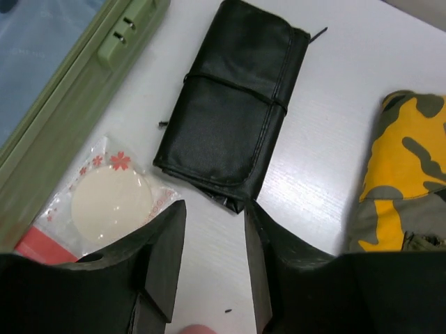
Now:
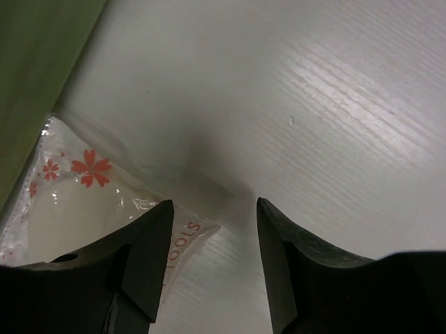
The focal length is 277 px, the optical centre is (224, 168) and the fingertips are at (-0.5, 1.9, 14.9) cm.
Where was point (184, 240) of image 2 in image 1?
[162, 201]
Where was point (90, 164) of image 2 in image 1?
[120, 158]
